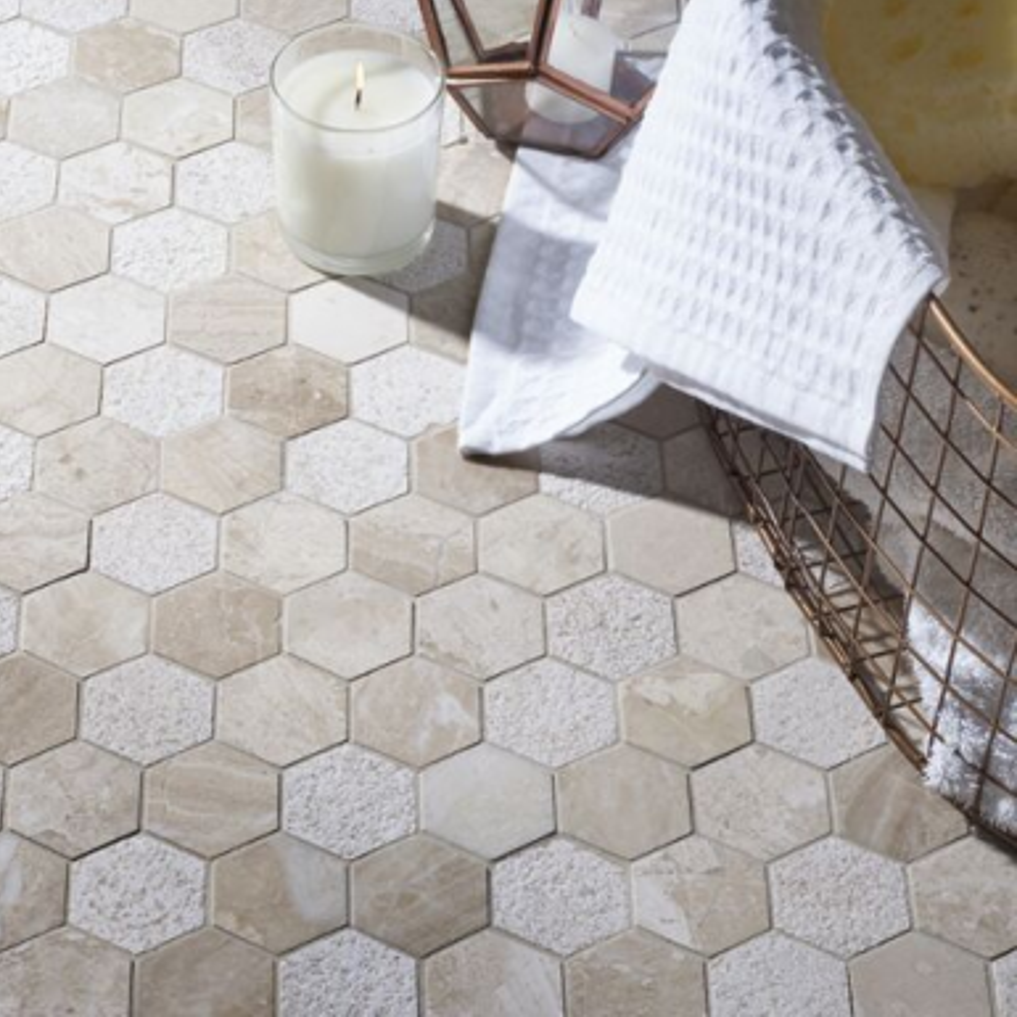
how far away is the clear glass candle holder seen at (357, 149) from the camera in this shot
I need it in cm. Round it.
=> Around 130 cm.
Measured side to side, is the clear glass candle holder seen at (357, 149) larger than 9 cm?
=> No
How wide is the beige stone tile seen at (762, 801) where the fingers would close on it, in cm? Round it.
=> 5 cm or so.
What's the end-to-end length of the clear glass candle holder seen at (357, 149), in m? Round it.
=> It's about 0.10 m long.
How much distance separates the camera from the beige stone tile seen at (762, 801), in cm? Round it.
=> Roughly 122 cm.
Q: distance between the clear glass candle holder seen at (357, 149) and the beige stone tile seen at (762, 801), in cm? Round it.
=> My estimate is 30 cm.
